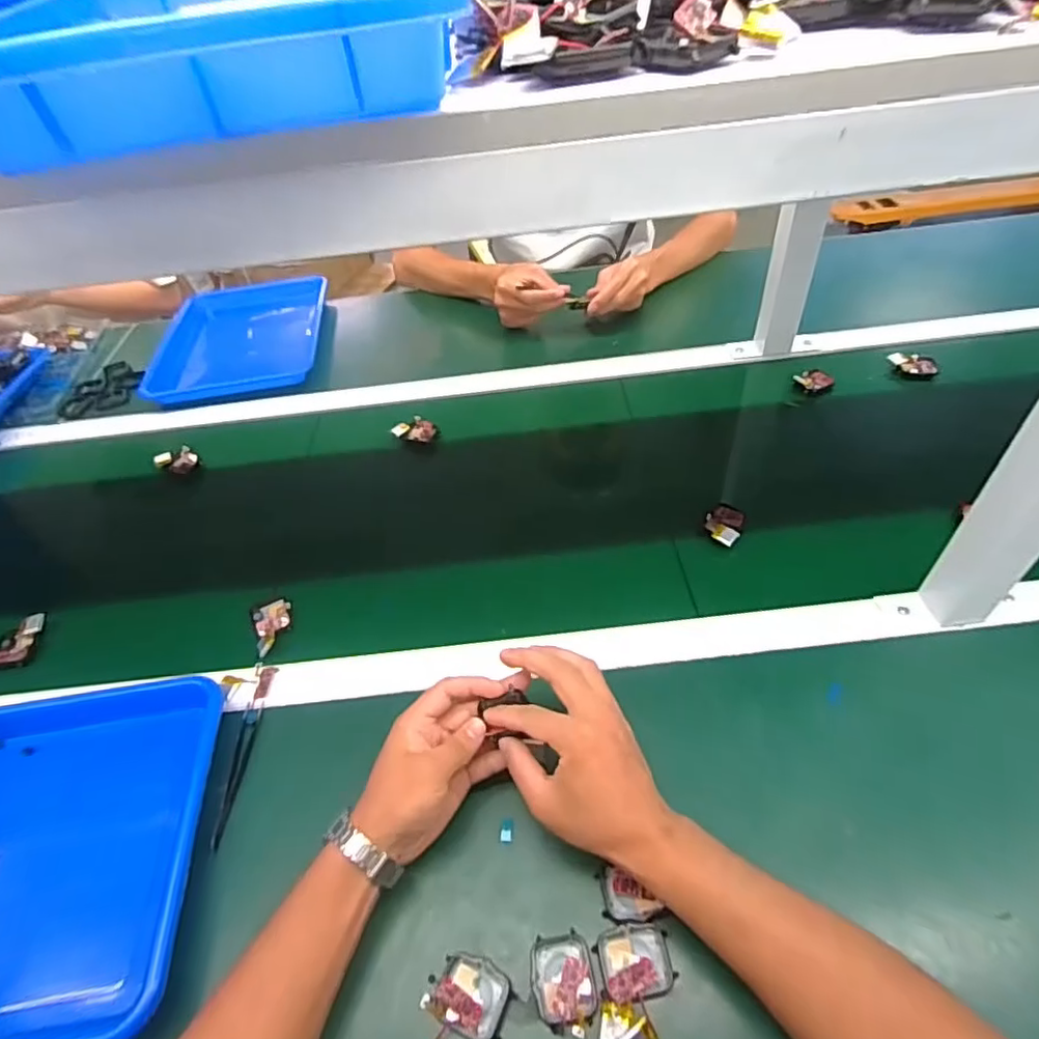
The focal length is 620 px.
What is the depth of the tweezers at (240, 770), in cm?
50.9
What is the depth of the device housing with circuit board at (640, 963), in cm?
39.6
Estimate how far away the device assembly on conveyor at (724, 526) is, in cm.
63.8
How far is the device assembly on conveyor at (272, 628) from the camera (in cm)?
60.1
